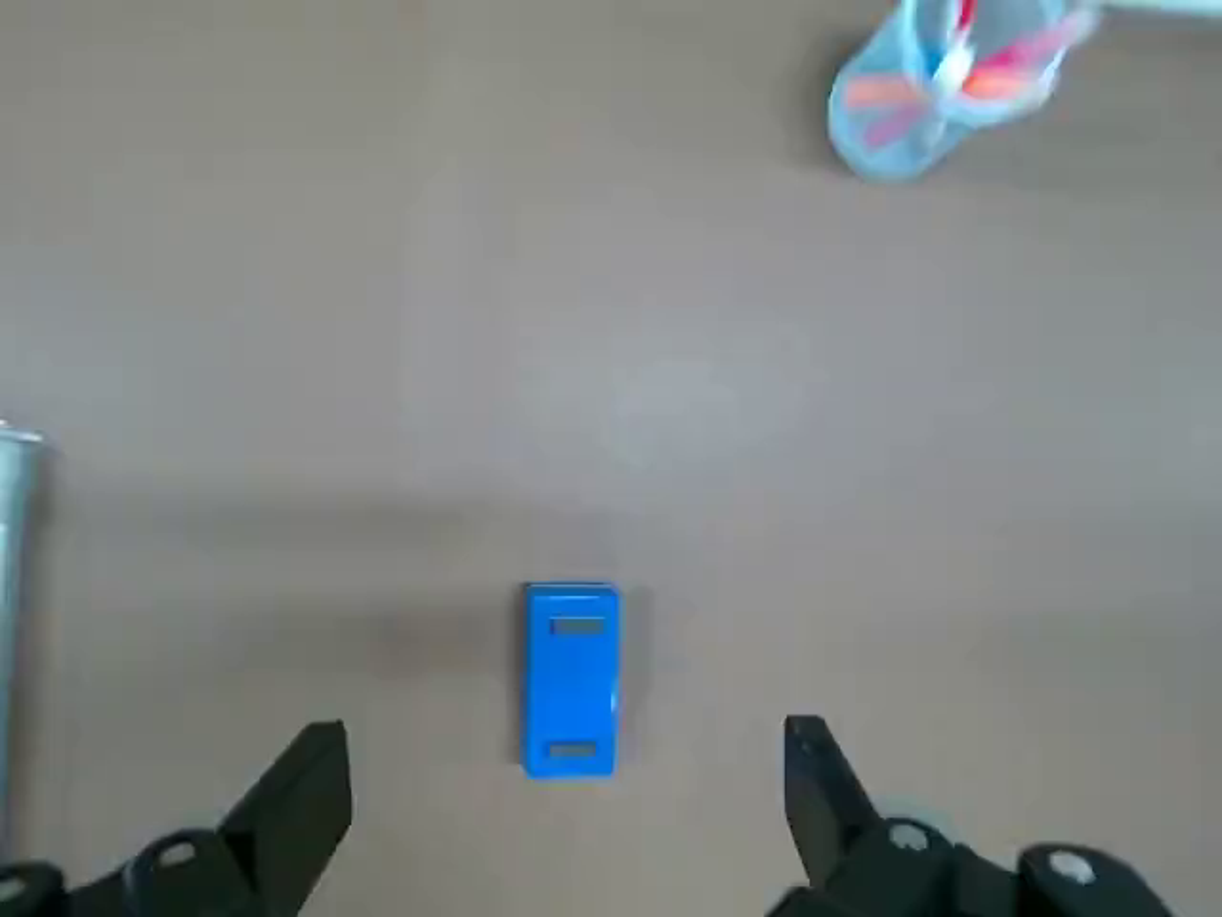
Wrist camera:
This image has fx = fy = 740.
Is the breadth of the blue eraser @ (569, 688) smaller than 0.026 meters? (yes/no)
no
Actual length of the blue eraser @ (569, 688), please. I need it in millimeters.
111 millimeters
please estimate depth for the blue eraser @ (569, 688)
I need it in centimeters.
42.3 centimeters
